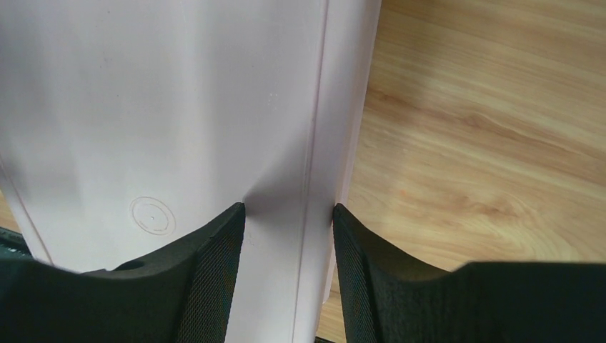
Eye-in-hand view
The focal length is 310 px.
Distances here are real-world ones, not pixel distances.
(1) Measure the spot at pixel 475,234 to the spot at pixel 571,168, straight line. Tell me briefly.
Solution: I get 7.2 centimeters.
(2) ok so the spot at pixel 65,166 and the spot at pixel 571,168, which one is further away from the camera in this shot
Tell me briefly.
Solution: The spot at pixel 571,168 is more distant.
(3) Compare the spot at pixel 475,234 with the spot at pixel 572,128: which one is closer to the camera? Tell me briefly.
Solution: The spot at pixel 572,128 sits closer.
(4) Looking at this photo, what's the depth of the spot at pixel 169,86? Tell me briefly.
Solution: Estimated at 13.0 centimeters.
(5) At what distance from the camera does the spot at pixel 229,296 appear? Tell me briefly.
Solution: It's about 11.7 centimeters away.
